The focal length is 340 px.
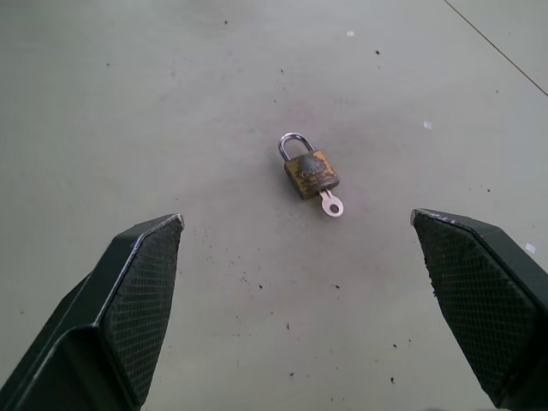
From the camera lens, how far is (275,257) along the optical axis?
178mm

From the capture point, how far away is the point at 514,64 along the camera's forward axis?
0.831 feet

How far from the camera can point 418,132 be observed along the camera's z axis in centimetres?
22.1

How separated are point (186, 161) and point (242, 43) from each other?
10.9 centimetres

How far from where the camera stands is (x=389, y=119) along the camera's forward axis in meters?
0.22

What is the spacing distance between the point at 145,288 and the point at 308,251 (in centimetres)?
11.7

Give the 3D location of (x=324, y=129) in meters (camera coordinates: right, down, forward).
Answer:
(0.036, -0.049, 0.217)

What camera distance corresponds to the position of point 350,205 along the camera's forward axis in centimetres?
19.3

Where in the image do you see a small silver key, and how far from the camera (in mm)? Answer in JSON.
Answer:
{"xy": [330, 203], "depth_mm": 188}

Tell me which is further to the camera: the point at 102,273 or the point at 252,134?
the point at 252,134

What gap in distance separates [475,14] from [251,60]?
194 mm

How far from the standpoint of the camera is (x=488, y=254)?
6.8 centimetres

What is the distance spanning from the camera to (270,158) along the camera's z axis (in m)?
0.20

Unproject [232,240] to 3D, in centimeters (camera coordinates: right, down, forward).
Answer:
(-2.0, 1.9, 18.1)

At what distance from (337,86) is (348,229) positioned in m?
0.11

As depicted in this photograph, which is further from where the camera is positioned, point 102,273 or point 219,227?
point 219,227

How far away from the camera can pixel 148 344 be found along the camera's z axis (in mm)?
72
